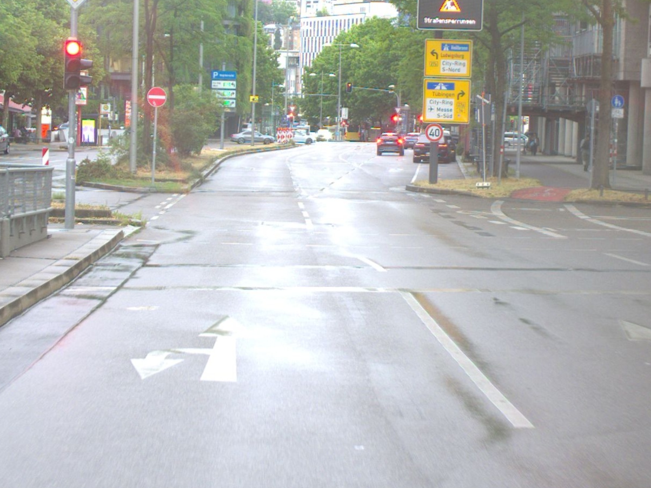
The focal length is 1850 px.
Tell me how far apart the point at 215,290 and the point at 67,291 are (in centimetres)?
163

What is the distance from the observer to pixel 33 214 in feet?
81.1

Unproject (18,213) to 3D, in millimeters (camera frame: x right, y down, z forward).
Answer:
(-3868, -384, 23312)

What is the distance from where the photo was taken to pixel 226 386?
12259mm

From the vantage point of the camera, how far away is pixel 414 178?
59.8 m

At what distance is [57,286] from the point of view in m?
19.8

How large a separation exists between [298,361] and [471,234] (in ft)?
65.1

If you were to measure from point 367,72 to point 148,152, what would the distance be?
26.7 ft

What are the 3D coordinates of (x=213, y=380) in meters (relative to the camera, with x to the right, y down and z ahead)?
(-0.77, 0.93, 12.73)

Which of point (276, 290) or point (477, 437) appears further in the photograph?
point (276, 290)

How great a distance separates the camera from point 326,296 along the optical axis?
19662 millimetres

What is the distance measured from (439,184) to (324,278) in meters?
36.0

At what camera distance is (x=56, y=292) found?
19.6 meters

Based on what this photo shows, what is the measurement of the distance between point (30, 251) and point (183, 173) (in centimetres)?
3601

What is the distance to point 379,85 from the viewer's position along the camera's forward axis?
59541 mm

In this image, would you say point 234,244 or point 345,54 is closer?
point 234,244

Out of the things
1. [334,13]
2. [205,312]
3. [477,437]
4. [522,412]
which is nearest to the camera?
[477,437]

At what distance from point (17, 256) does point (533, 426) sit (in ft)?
43.6

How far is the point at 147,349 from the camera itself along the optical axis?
14.5 metres

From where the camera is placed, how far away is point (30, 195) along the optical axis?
79.4 ft

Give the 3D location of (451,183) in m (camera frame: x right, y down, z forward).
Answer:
(3.92, -1.88, 57.80)

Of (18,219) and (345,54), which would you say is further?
(345,54)

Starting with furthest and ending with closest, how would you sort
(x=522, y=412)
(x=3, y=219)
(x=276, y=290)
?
(x=3, y=219), (x=276, y=290), (x=522, y=412)
